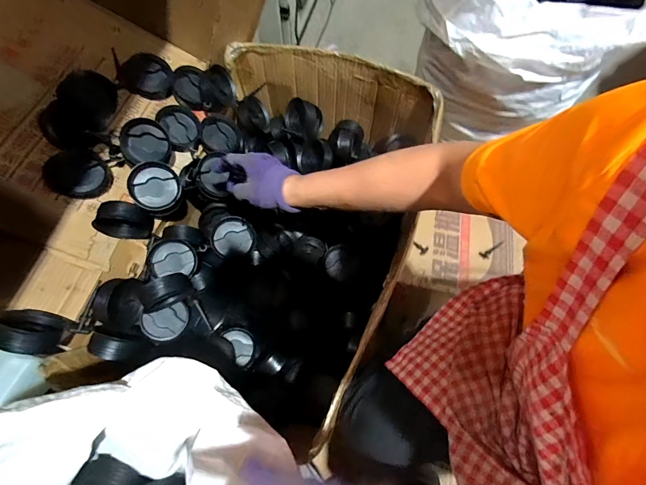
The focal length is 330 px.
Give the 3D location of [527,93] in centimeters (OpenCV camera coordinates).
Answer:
(34.3, -25.1, 56.0)

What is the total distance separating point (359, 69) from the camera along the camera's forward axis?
0.628 meters

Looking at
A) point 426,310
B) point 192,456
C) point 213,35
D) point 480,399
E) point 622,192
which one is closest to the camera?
point 622,192

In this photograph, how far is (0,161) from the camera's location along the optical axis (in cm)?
50.0

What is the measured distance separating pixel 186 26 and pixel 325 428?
687mm

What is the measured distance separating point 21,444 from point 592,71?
33.98 inches

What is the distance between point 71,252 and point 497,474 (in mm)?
639

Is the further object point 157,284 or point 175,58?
point 175,58

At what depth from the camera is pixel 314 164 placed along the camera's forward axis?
2.280 ft

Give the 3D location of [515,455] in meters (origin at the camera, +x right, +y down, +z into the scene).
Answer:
(0.212, 0.234, 0.366)

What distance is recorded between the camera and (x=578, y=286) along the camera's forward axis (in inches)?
8.26

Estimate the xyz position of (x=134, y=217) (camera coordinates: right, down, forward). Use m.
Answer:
(-0.282, -0.037, 0.499)

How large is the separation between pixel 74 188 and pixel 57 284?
0.150 meters

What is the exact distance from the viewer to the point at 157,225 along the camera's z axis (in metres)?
0.578

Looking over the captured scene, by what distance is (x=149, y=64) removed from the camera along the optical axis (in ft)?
1.986

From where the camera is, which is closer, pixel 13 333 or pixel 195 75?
pixel 13 333

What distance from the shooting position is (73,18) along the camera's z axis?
58.2 cm

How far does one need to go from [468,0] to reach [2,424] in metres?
0.743

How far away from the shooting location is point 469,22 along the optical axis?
0.522m

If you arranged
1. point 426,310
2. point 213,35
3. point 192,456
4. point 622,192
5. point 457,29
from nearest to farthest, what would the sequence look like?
point 622,192
point 192,456
point 457,29
point 213,35
point 426,310

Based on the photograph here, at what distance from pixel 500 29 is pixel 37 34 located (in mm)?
743

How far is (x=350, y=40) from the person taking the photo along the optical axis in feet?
3.646
